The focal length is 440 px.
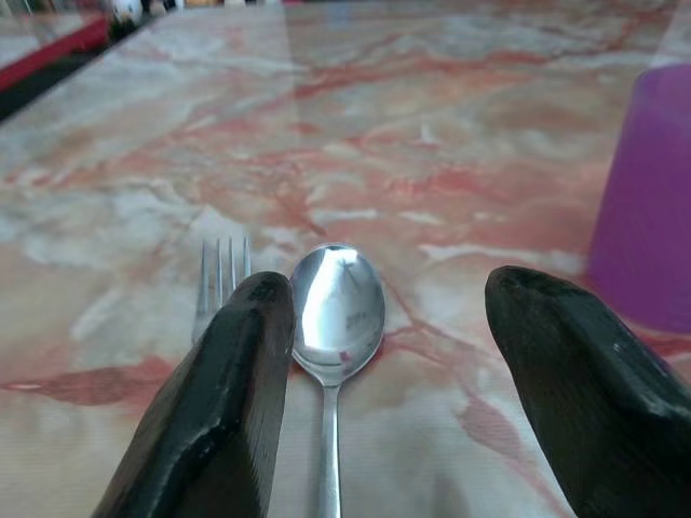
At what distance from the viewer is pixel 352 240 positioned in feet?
0.708

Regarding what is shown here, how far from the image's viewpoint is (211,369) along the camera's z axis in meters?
0.064

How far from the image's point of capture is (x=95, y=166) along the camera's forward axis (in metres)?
0.289

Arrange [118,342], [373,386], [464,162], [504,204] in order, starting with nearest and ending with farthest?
1. [373,386]
2. [118,342]
3. [504,204]
4. [464,162]

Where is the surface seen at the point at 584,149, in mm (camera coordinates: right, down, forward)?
(154, -70, 281)

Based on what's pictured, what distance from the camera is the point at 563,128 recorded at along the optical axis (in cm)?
30.6

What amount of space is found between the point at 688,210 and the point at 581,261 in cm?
6.8

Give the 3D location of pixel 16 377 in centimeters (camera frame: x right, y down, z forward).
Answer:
(-12.2, 4.4, 16.1)

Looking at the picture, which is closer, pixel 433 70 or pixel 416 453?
pixel 416 453

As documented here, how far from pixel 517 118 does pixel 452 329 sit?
22.0cm

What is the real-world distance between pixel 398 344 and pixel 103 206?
19.1 cm

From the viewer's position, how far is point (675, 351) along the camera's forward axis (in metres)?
0.158

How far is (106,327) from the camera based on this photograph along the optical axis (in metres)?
0.178

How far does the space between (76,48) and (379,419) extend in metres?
0.734

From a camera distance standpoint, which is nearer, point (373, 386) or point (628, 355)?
point (628, 355)

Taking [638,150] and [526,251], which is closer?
[638,150]

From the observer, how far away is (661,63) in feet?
1.372

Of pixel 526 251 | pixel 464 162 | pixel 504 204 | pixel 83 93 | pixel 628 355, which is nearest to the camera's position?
pixel 628 355

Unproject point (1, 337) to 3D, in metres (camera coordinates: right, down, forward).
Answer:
(-0.139, 0.032, 0.176)

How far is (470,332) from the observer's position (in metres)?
0.168

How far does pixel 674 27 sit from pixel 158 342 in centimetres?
66.3

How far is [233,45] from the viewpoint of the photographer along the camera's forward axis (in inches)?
20.64
